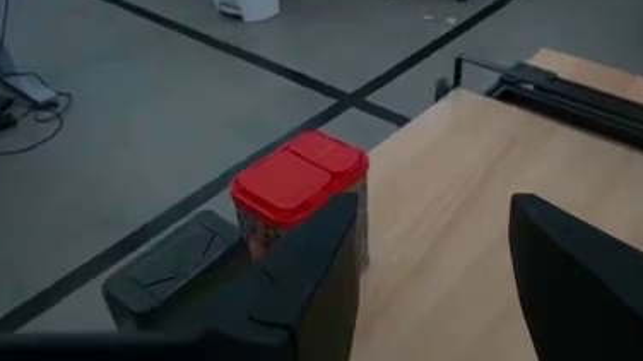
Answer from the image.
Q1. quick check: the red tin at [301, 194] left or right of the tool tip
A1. Left.

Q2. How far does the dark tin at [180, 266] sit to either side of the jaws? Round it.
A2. 10 centimetres to the left.

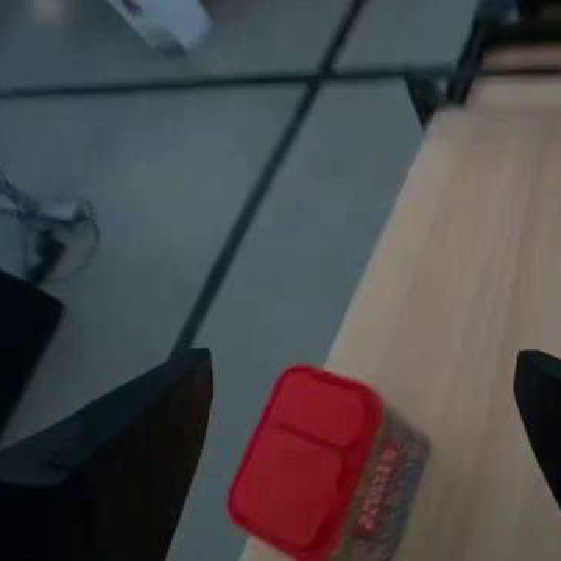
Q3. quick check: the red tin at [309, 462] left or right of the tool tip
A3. Left.

